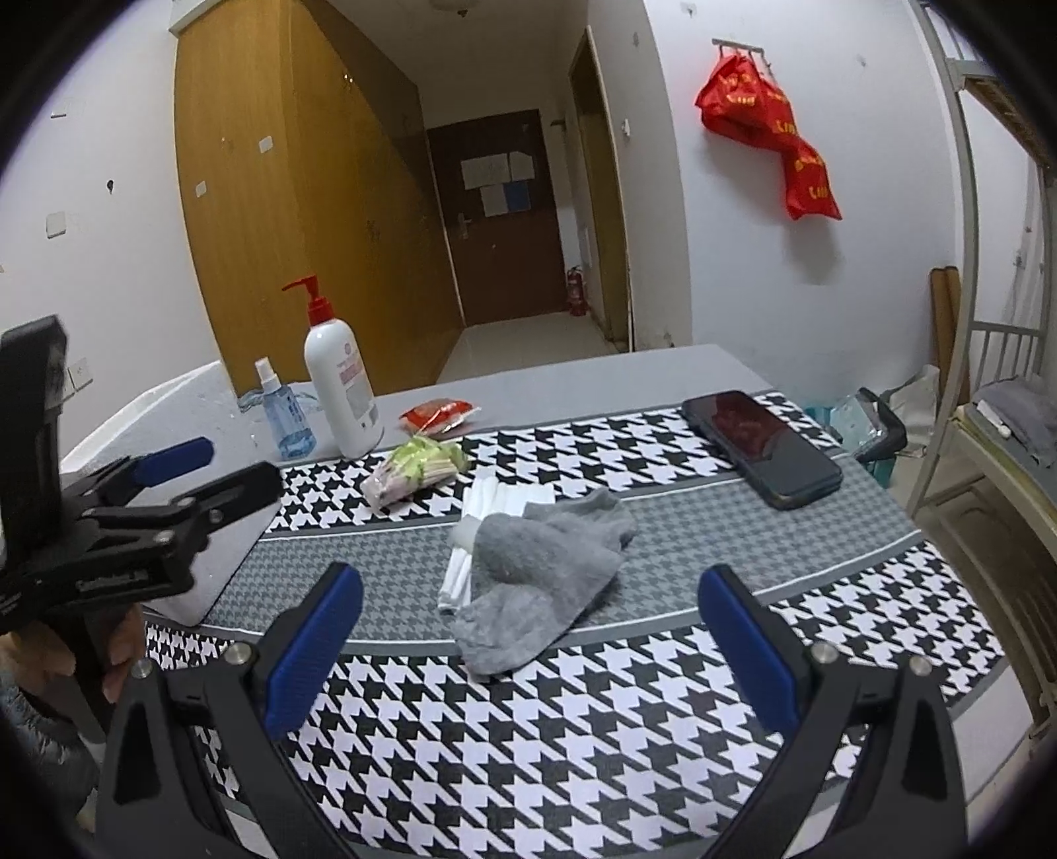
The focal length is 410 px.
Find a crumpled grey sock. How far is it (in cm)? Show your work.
Location: (549, 581)
Opposite edges: (480, 529), (578, 615)
Size in the image = √((578 − 480)² + (615 − 529)²) = 130 px
Physical size ≈ 7.3 cm
Distance from the camera = focal length × physical size ÷ size in the image = 410 × 7.3 ÷ 130 = 23.0 cm
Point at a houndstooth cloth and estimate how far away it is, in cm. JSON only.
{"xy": [528, 727], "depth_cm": 16.1}
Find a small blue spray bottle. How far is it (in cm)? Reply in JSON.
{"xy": [287, 415], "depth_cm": 42.3}
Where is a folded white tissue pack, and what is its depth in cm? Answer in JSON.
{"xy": [489, 501], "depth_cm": 29.5}
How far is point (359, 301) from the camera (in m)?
1.592
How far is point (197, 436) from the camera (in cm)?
25.2
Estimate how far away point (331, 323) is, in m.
0.358
